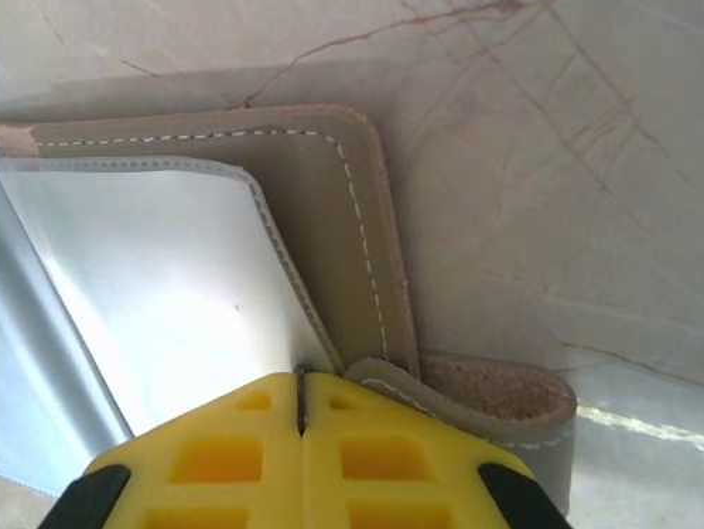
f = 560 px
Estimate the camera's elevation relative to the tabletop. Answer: about 0.062 m
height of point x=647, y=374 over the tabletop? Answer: about 0.000 m
